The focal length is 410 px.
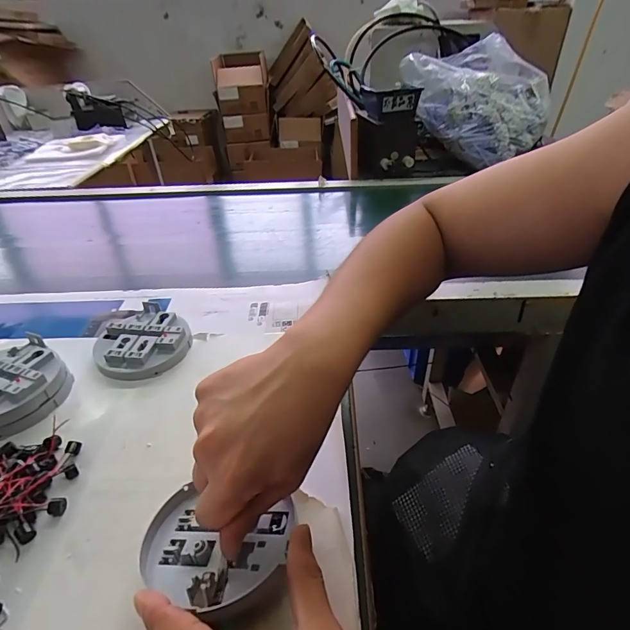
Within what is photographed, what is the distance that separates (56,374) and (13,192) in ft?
2.615

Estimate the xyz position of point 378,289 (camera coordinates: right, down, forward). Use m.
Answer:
(0.050, -0.020, 0.318)

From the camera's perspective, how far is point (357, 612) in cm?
25.8

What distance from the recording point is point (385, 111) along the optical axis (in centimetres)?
87.6

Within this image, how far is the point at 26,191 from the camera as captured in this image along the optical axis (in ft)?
3.166

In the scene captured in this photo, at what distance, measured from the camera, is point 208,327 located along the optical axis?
49.7cm

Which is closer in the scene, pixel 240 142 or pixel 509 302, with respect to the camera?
pixel 509 302

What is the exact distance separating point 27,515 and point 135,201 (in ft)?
2.391

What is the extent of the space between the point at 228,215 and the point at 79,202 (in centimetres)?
36.2

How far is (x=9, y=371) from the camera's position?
395mm

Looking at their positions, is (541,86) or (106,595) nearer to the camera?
(106,595)

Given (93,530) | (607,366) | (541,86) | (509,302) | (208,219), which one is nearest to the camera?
(607,366)

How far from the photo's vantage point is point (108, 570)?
28.4 centimetres

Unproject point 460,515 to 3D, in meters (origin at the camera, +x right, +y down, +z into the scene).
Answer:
(0.142, 0.195, 0.395)

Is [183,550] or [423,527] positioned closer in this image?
[183,550]

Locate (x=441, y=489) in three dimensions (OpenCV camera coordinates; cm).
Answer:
(13.1, 18.1, 42.1)

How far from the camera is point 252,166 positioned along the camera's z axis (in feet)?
7.326

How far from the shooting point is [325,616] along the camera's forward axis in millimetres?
217

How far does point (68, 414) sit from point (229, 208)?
54.1 centimetres

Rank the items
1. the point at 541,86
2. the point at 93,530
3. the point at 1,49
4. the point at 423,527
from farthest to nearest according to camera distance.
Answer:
the point at 1,49
the point at 541,86
the point at 423,527
the point at 93,530

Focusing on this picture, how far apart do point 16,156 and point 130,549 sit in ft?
4.314

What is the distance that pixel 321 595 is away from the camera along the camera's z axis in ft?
0.745

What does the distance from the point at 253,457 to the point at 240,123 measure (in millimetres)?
2601
